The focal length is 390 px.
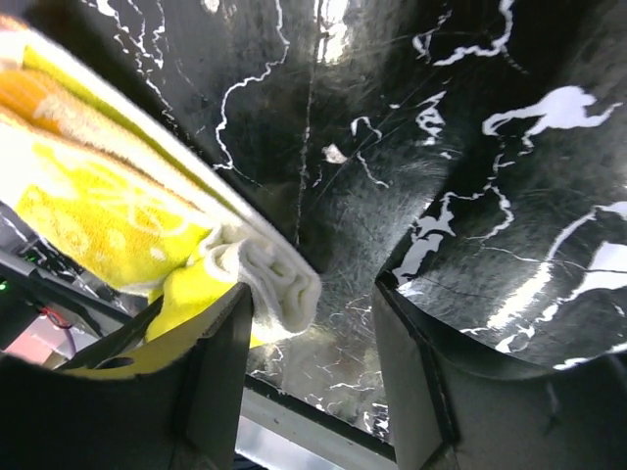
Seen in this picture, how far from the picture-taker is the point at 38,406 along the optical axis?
0.040 metres

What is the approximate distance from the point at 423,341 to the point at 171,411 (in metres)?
0.054

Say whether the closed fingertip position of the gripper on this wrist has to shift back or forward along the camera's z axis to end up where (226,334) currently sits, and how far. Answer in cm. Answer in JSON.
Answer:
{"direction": "back", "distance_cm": 4.6}

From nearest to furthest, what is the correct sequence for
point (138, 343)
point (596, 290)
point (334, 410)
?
point (596, 290) → point (138, 343) → point (334, 410)

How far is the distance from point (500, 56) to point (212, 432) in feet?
0.339

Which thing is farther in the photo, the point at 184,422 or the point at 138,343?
the point at 138,343

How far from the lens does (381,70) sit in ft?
0.285

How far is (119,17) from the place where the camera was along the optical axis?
4.20 inches

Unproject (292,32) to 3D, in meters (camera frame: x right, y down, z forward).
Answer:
(-0.006, -0.048, 0.089)

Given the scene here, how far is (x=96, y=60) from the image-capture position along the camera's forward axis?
123mm

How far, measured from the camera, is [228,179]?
14.0 centimetres

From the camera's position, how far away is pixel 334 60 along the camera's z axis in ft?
0.294

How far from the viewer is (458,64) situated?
0.079 meters

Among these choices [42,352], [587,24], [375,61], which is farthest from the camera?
[42,352]

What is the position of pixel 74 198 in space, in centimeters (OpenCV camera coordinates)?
(-10.7, -1.8, 16.8)

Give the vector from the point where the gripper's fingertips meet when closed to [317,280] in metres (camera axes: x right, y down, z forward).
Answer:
(0.002, -0.002, 0.008)

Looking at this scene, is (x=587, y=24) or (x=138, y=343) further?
(x=138, y=343)

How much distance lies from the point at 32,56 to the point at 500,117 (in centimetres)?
13.9

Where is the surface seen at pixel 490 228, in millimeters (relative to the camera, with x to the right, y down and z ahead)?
(48, -3, 106)

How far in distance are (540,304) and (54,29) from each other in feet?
0.580

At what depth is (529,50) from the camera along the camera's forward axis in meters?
0.072

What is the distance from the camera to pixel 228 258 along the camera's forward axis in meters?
0.145

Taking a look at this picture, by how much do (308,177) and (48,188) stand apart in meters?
0.127

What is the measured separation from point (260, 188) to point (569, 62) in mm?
95

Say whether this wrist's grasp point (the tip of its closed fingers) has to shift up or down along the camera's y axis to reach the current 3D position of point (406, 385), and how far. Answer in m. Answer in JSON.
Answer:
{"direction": "down", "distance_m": 0.018}

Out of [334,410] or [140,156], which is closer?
[140,156]

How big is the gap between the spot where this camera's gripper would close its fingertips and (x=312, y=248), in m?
0.016
